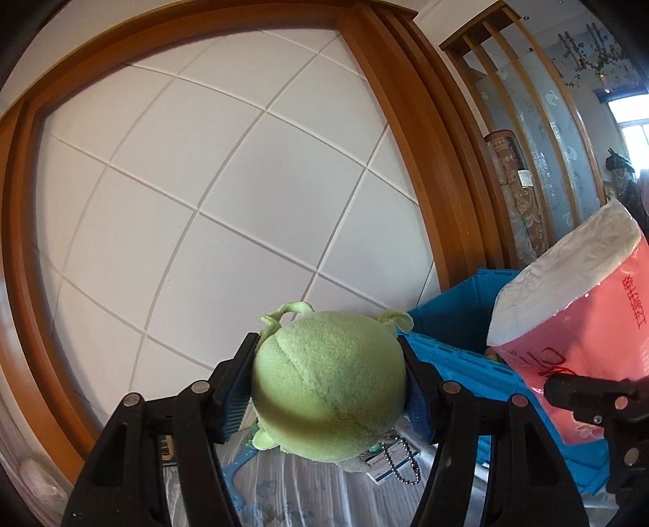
Relative to the camera, pixel (489, 157) sits at a depth of 847 millimetres.
Seen from the camera, pixel (459, 248) lies at a depth of 830 millimetres.
By my estimate, pixel (195, 279) is 673 millimetres from the camera.
Pixel (221, 408) has a depth from the camera of 67 millimetres.
Of pixel (408, 200) and pixel (160, 117), the shallower in depth is pixel (160, 117).
The camera sees pixel (316, 429) at a depth of 78 millimetres.
